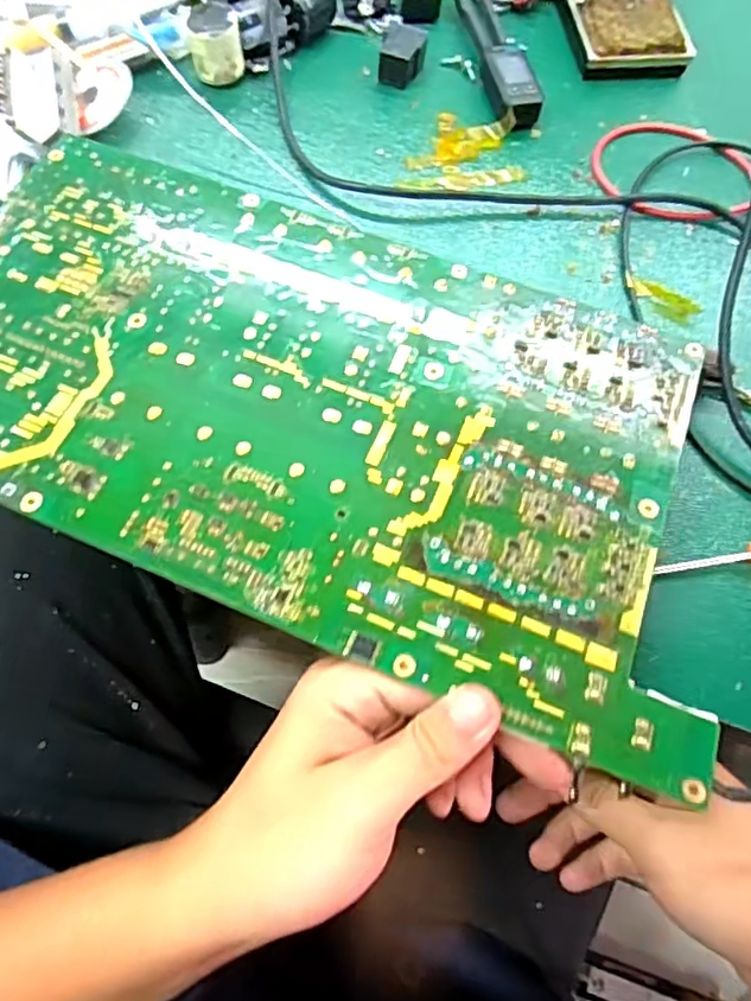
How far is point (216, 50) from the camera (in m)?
0.41
